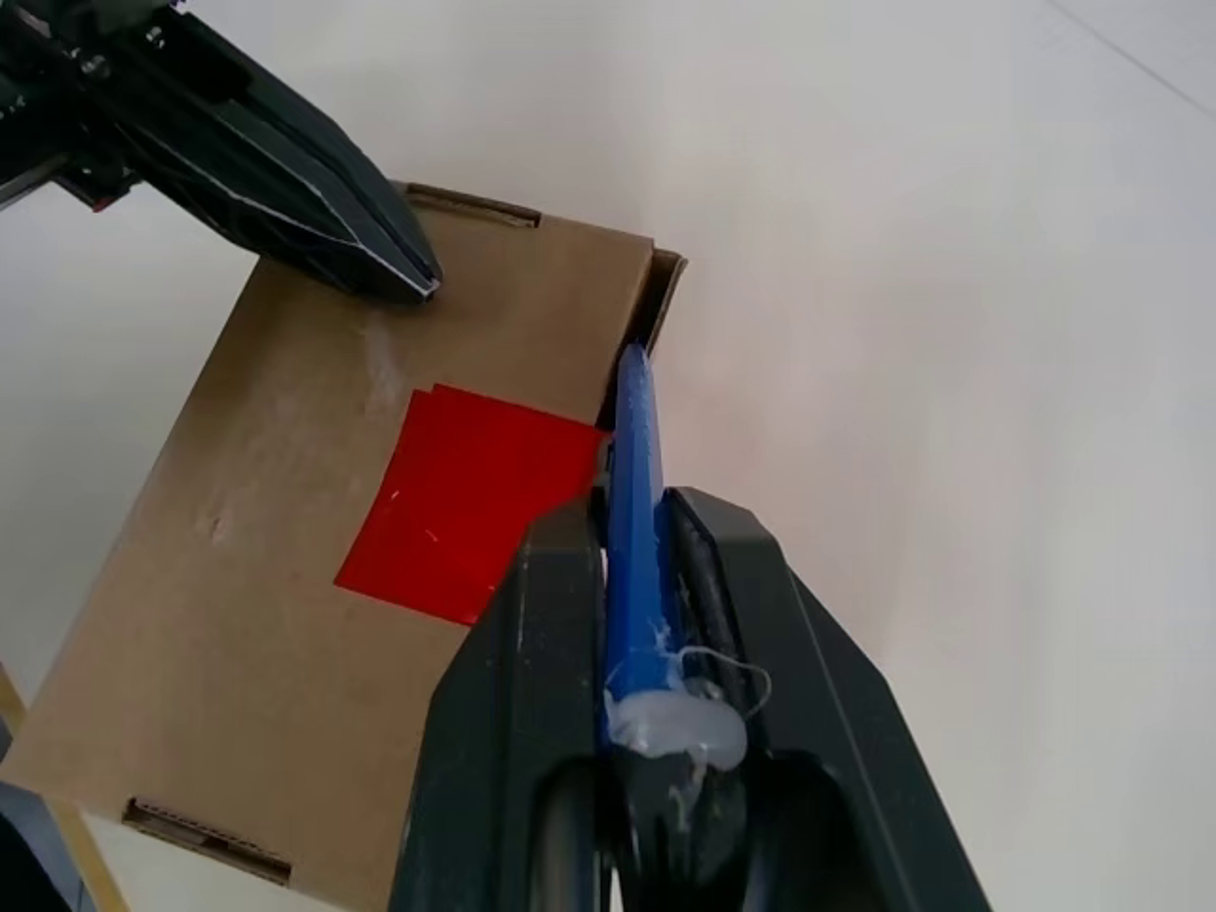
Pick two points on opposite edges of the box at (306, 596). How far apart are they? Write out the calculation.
Real size ≈ 12.9 cm
Opposite edges: (188, 846), (493, 204)
Size in pixels = sqrt((493 - 188)^2 + (846 - 204)^2) = 711 px
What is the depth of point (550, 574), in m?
0.07
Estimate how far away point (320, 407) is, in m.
0.14
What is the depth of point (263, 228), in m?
0.15
